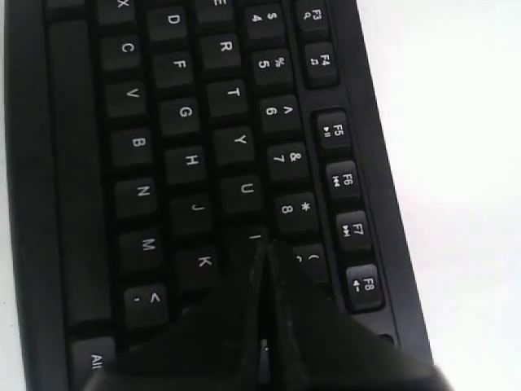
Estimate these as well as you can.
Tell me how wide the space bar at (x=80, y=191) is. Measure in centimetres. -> 1.5
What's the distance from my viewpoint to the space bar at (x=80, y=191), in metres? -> 0.147
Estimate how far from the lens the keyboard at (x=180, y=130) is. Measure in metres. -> 0.150
